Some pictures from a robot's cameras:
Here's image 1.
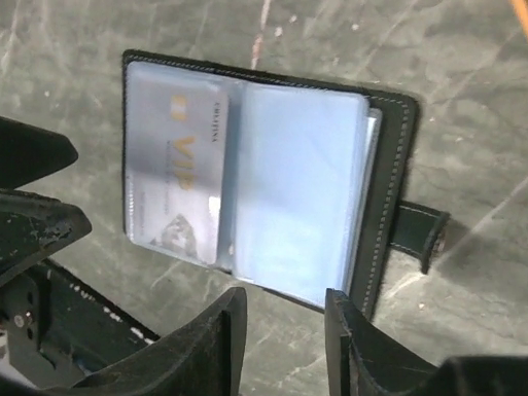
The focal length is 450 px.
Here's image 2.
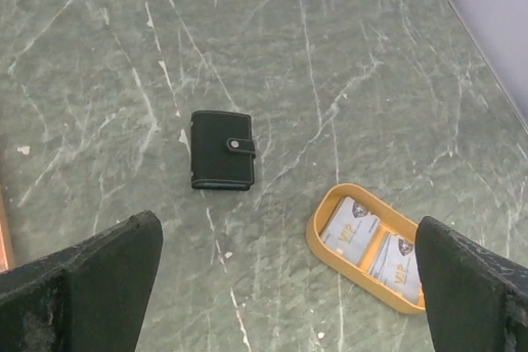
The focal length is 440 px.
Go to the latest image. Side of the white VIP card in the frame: right.
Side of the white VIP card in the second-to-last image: left.
